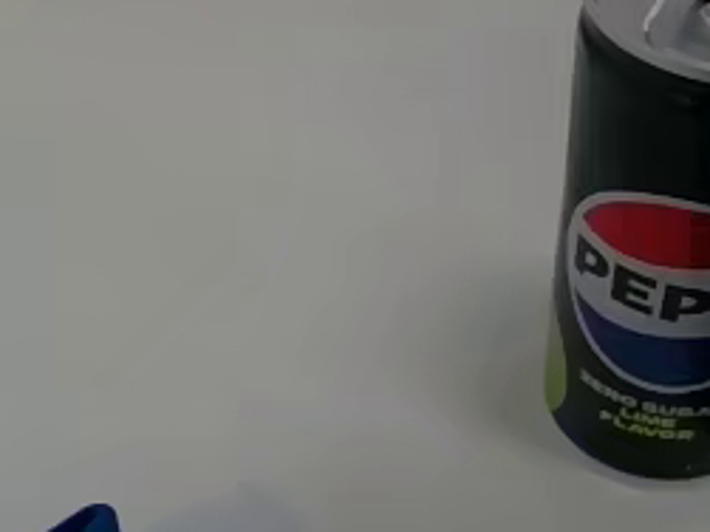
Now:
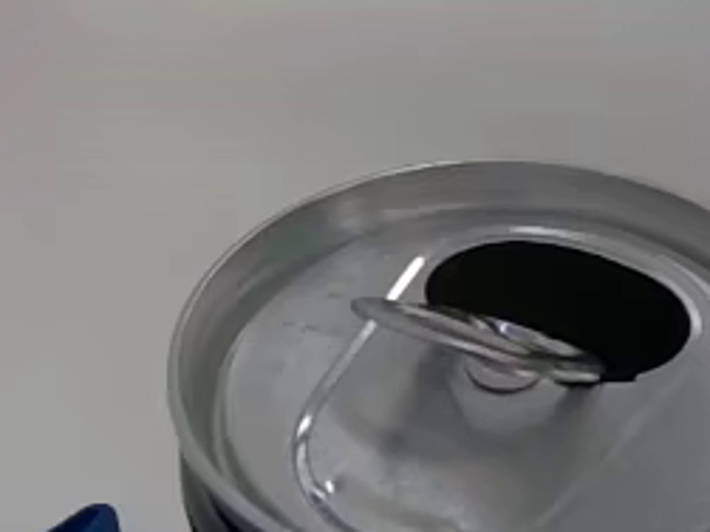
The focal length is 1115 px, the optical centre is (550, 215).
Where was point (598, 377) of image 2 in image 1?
out of view
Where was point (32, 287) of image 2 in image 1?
[296, 35]
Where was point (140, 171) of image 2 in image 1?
out of view
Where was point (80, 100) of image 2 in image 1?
out of view
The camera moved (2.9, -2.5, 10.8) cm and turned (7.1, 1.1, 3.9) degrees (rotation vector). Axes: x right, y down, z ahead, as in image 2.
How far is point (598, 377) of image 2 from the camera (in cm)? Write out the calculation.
Same point in image 1: out of view, so can't triangulate
Depth by eye ≈ 8.9 cm
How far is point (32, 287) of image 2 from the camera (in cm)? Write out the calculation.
Same point in image 1: (296, 35)
Lens distortion: small
Corrected for the turn = (296, 35) rotated by (-7.1, -1.1, -3.9) degrees = (269, 192)
Shift in x = 269 - 32 = 237 px
Pixels from centre = 269 - 550 = -281 px
Depth = (focal length * move right - pixels from centre * move ahead) / shift = (1115 * 2.9 - (-281) * 10.8) / 237 = (3233.5 - (-3034.8)) / 237 = 6268.3 / 237 = 26.4 cm
